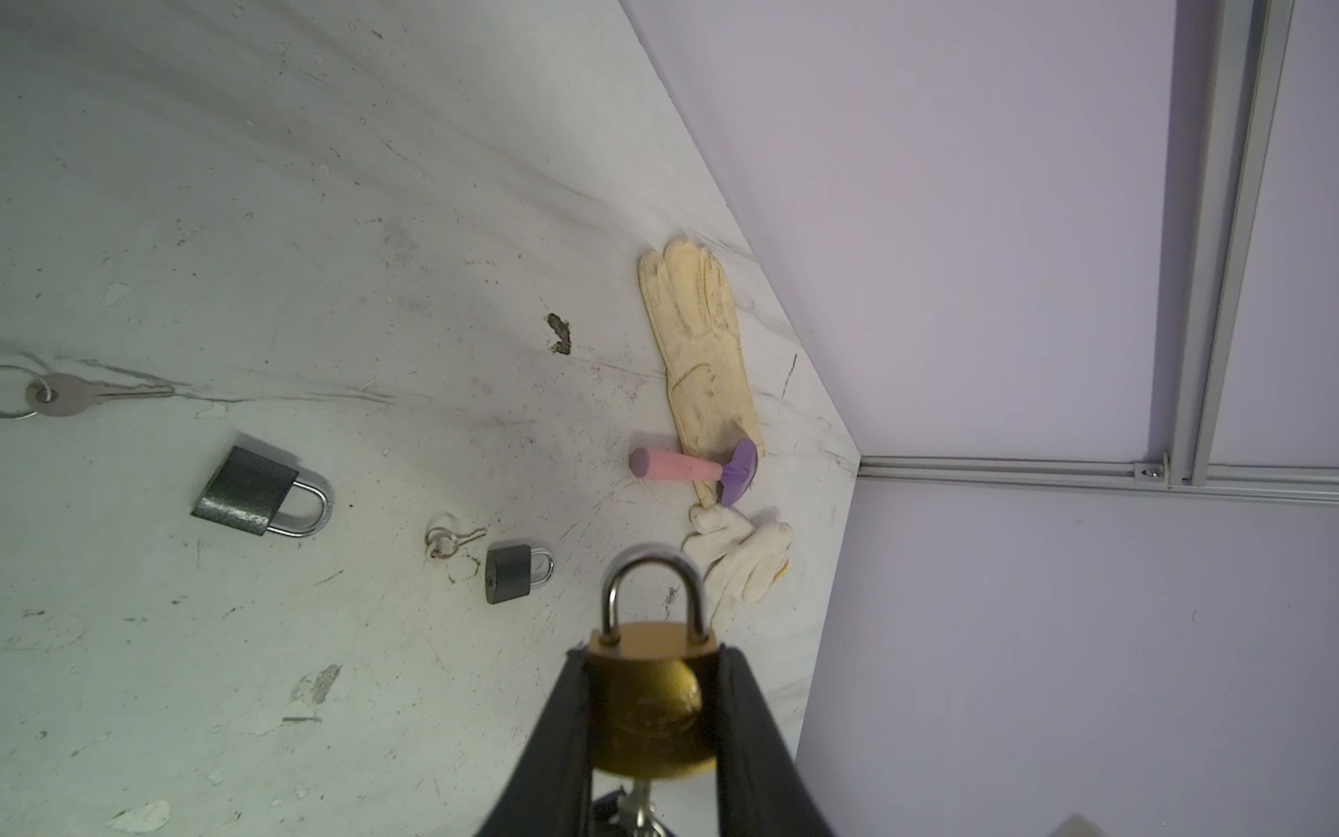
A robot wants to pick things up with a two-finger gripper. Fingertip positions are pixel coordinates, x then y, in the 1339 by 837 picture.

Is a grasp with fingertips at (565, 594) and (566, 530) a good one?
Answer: No

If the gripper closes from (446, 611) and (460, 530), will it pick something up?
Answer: No

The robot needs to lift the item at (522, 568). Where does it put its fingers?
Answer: [[521, 609], [522, 527]]

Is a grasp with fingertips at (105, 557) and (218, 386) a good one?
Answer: No

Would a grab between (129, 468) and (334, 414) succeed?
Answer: No

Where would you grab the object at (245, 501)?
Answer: [[239, 557], [303, 447]]

